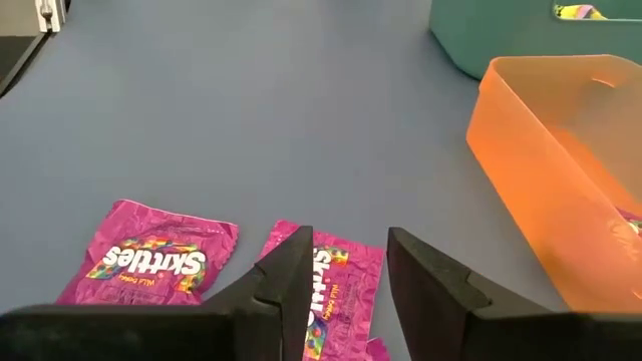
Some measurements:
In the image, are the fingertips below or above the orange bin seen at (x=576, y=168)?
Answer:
The fingertips appear below the orange bin seen at (x=576, y=168) in the image.
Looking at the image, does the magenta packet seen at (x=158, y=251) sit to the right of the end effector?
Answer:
no
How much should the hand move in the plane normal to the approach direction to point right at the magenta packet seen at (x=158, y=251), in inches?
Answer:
The in-plane displacement from the gripper axis to the magenta packet seen at (x=158, y=251) amounts to 4.1 inches left and 1.9 inches down.
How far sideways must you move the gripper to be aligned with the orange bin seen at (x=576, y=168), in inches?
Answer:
The left/right gap between the gripper fingers and the orange bin seen at (x=576, y=168) measures 4.8 inches right.
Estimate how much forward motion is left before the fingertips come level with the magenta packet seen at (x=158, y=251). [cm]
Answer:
In the gripper's forward direction, the gap from the tips to the magenta packet seen at (x=158, y=251) measures 6.5 centimeters.
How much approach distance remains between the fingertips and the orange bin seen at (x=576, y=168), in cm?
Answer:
Measured along the approach axis, the fingertips are short of the orange bin seen at (x=576, y=168) by 6.7 centimeters.
